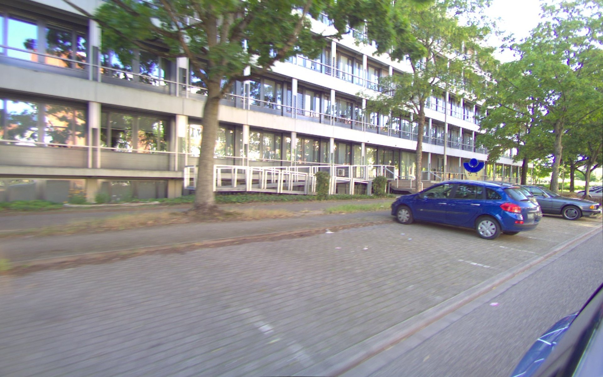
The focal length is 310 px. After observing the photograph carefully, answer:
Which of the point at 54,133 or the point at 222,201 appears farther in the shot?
the point at 54,133

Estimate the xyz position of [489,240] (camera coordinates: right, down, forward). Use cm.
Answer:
(487, 135, 792)

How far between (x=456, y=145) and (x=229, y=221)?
3846cm

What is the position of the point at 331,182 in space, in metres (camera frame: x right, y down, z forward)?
(1.99, -0.15, 18.43)

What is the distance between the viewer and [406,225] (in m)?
9.86

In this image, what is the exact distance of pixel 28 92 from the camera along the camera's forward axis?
1267 centimetres

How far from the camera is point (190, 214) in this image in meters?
8.48

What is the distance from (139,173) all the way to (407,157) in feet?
87.4

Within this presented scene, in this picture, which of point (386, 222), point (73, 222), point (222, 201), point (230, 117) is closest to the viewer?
point (73, 222)

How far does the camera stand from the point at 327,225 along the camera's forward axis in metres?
8.79

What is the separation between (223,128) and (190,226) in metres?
12.7

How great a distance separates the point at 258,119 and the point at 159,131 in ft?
18.9

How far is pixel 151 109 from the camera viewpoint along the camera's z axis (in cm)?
1558

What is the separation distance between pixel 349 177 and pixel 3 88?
60.2 feet

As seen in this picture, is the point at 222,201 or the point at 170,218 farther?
the point at 222,201

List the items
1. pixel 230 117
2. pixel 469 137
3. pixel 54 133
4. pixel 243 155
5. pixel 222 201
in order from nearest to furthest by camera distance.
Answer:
1. pixel 222 201
2. pixel 54 133
3. pixel 230 117
4. pixel 243 155
5. pixel 469 137

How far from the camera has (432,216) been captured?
31.4 ft

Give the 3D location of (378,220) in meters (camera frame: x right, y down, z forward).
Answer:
(2.67, 1.12, 10.24)

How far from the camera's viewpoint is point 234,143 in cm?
1983

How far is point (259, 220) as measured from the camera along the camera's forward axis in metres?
9.10

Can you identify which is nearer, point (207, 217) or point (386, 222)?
point (207, 217)

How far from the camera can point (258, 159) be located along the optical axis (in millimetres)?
21033

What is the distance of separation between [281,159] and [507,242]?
14.6 m
